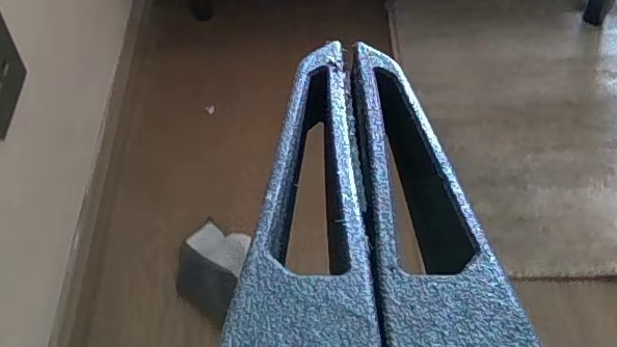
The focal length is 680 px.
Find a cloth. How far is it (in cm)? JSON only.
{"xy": [211, 261], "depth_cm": 83.0}
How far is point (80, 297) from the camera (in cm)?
76.8
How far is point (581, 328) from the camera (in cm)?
79.3
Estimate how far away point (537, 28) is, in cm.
110.2
